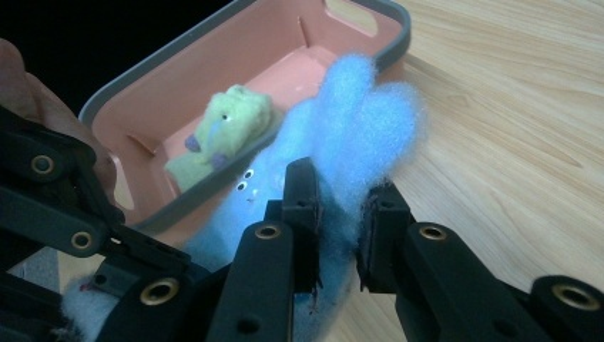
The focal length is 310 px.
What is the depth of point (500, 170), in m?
0.235
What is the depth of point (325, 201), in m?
0.088
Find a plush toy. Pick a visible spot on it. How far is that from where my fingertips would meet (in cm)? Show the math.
Where the fingertips would meet: pixel (326, 188), depth ~ 11.2 cm
Plush toy: pixel (235, 121), depth ~ 27.2 cm
Forward = object depth - fingertip depth = 27.2 - 11.2 = 16.0 cm
Right of the fingertips ~ -6.7 cm
Down from the fingertips ~ -4.9 cm
Total distance = sqrt(forward**2 + right**2 + down**2) = sqrt(16.0**2 + (-6.7)**2 + (-4.9)**2) = 18.0 cm
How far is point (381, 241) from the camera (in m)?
0.076
